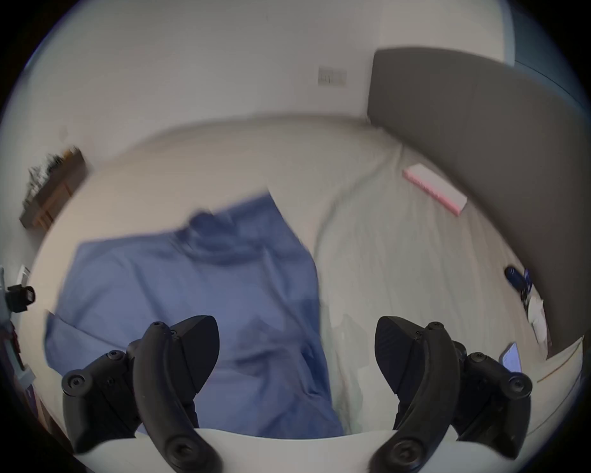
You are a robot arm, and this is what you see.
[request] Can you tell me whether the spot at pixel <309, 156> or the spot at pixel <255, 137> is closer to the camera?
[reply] That's the spot at pixel <309, 156>.
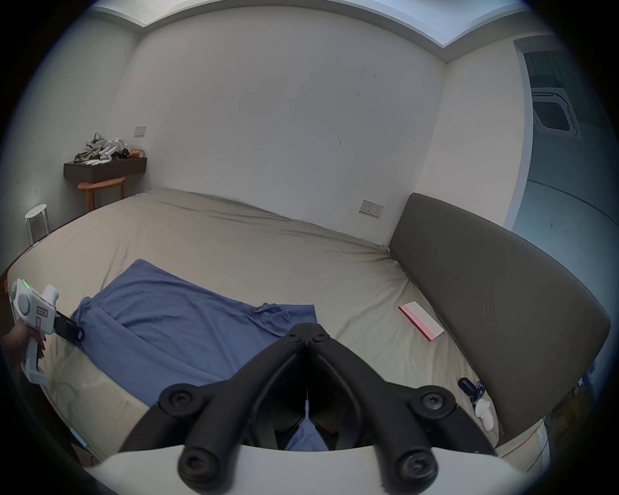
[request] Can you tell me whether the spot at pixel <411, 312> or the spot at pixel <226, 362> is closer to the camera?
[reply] That's the spot at pixel <226, 362>.
